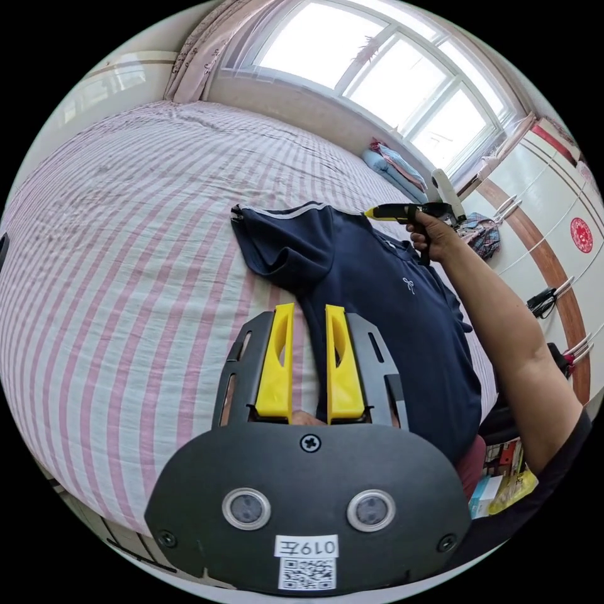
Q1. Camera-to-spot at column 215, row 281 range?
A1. 26.5cm

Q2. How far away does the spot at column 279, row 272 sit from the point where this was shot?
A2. 28.6cm

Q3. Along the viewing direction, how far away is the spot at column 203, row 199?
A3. 33.1cm

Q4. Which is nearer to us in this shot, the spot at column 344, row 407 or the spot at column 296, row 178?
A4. the spot at column 344, row 407

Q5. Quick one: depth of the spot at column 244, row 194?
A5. 40.8cm

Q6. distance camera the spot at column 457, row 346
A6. 51.3cm

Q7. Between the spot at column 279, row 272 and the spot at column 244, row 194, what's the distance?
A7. 29.8cm

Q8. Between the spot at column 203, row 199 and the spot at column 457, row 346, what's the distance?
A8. 92.7cm

